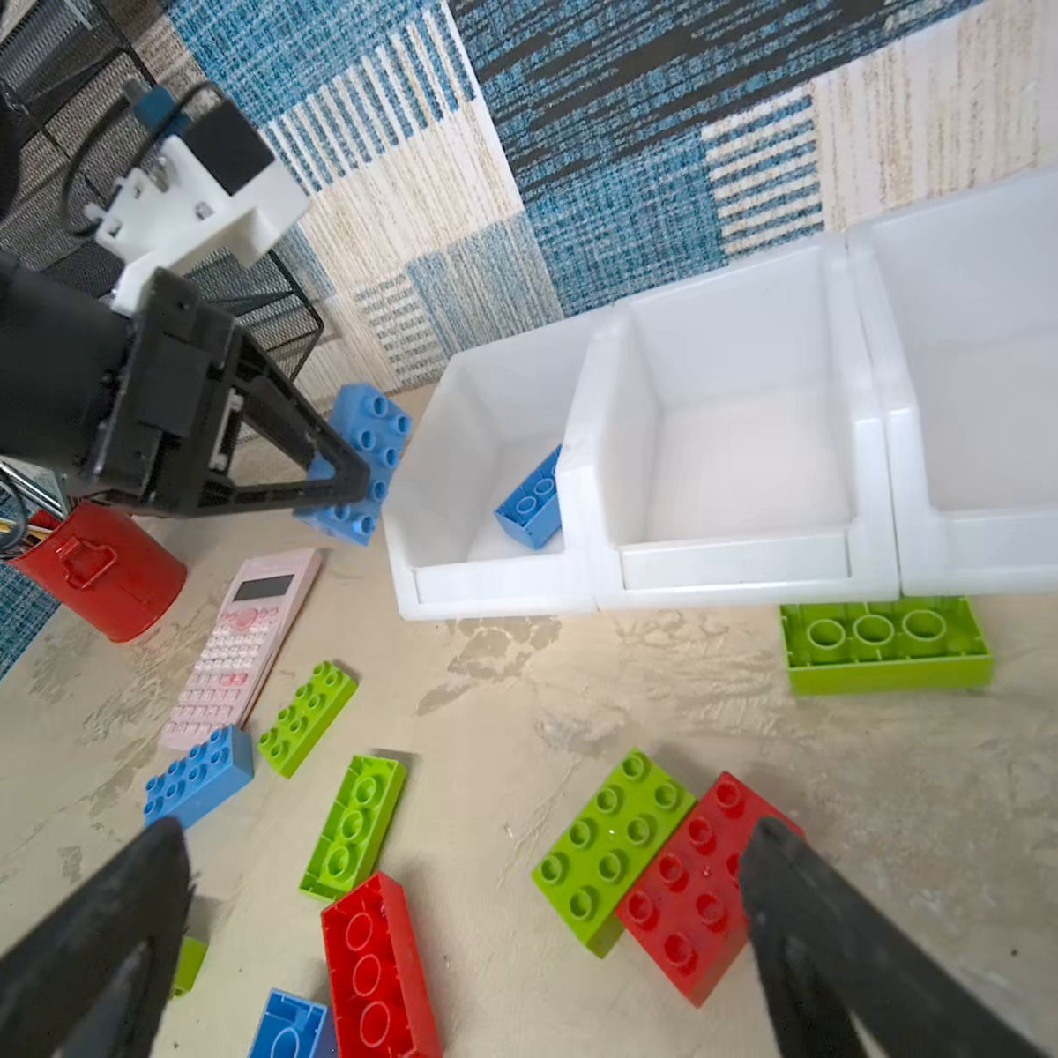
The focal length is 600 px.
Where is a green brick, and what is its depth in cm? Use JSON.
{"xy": [592, 868], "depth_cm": 22.3}
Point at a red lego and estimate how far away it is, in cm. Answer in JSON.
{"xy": [380, 1001], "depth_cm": 22.6}
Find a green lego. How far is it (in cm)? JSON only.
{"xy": [909, 644], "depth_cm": 22.3}
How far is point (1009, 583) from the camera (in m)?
0.208
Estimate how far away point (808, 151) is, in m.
0.419
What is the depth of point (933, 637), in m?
0.227
